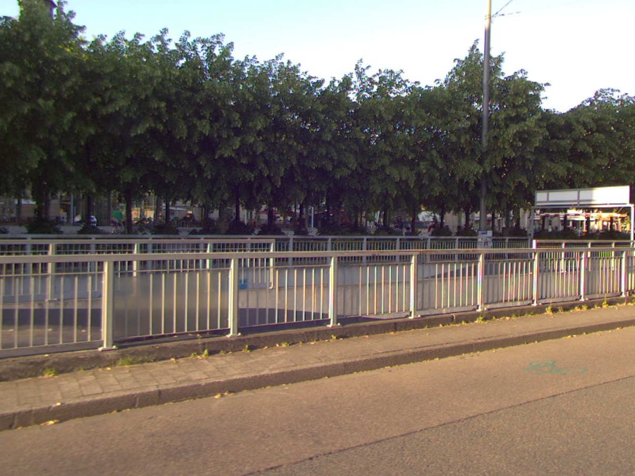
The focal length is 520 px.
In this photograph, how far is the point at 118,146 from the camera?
1725cm

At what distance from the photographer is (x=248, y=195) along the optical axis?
18.7m

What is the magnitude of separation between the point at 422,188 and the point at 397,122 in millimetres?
2809

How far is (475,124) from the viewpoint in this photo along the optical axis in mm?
22071

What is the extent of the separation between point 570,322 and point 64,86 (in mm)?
14180

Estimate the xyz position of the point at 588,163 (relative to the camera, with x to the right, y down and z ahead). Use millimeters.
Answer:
(11980, -3181, 22968)

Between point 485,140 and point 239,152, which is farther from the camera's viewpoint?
point 485,140

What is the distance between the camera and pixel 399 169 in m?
19.9

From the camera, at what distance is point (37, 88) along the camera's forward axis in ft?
52.0

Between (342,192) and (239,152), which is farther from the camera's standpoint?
(342,192)

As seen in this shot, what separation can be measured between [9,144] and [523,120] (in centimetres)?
1796

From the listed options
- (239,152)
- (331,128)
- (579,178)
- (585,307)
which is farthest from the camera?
(579,178)

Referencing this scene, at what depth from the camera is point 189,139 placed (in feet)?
54.7

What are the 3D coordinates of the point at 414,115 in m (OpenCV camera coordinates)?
(3.80, -4.66, 20.36)

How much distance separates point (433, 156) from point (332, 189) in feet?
13.6

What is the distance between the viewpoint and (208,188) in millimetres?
17625

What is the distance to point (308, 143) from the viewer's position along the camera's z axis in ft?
63.0

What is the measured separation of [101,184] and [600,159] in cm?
1972

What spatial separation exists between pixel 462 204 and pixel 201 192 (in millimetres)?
13904

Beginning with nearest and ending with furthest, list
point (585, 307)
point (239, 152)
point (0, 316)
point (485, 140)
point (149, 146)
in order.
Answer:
point (0, 316) → point (585, 307) → point (149, 146) → point (239, 152) → point (485, 140)

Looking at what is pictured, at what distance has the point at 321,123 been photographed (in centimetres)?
1894

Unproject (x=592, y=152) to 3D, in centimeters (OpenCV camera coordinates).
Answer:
(1226, -369, 2316)

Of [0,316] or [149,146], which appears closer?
[0,316]
